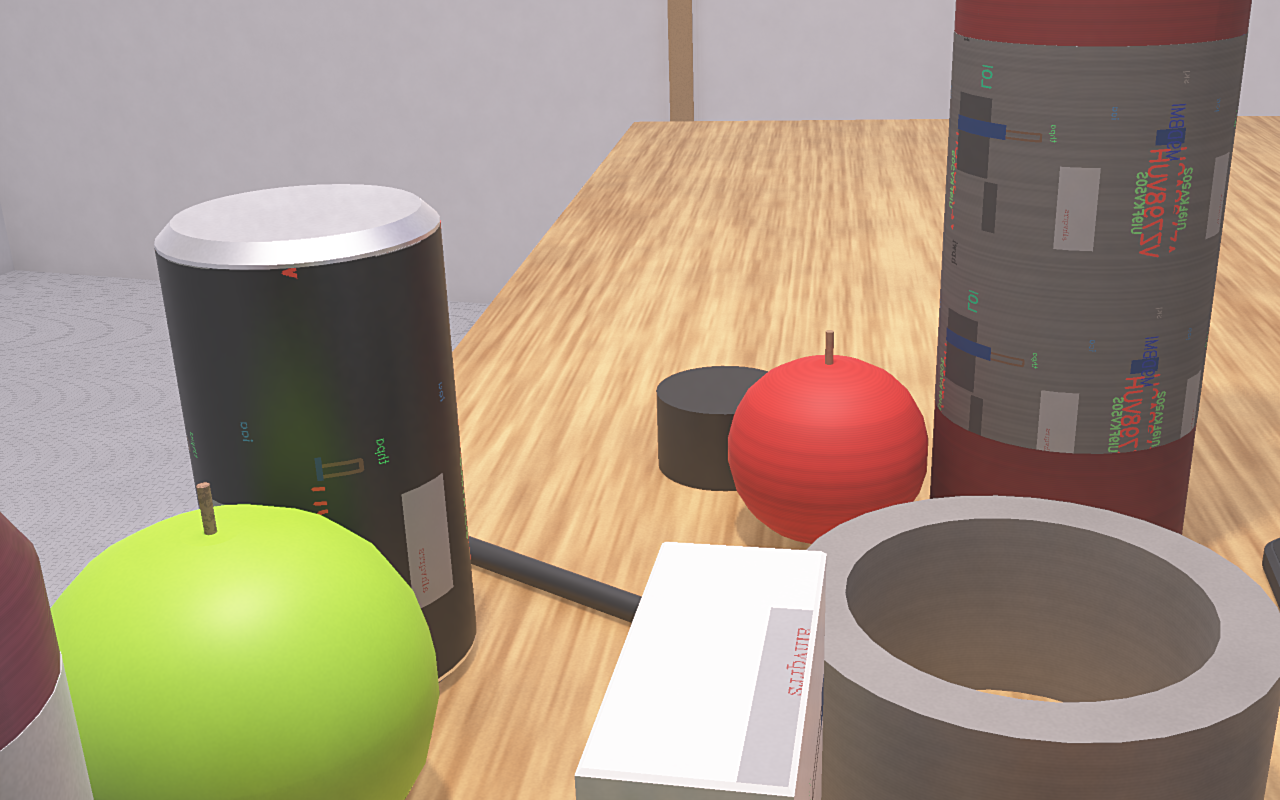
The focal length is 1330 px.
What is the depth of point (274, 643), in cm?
24.3
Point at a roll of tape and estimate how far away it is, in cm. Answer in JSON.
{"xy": [1043, 637], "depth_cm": 32.5}
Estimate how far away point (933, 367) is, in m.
0.55
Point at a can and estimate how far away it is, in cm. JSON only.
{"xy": [327, 374], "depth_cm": 29.6}
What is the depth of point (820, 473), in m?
0.38
